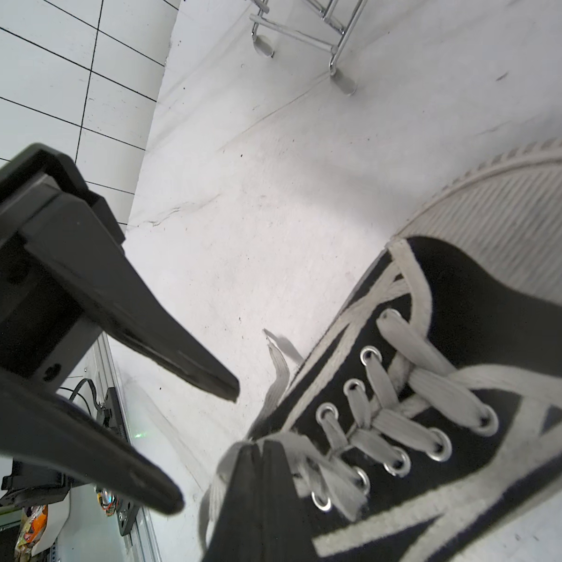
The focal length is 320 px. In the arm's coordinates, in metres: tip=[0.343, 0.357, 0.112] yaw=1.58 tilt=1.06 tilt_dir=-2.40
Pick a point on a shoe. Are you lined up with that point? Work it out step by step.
Shoe: pixel (523, 334)
Spot straight below the gripper: (335, 443)
Error right in the picture ~ 0.058 m
Error up in the picture ~ 0.034 m
Picture right, in the arm's axes = (cos(yaw), sin(yaw)) = (cos(1.58), sin(1.58)) = (-0.009, 1.000)
Picture up, in the arm's axes = (-sin(yaw), cos(yaw)) = (-1.000, -0.009)
Move = error right * picture right + error up * picture up = 0.058 * (-0.009, 1.000) + 0.034 * (-1.000, -0.009) = (-0.035, 0.058) m
New position = tip + move = (0.343, 0.357) + (-0.035, 0.058) = (0.308, 0.415) m
Length of the move = sqrt((-0.035)**2 + 0.058**2) = 0.068 m
Lined up (within 0.02 m)? 0.068 >= 0.02, so no
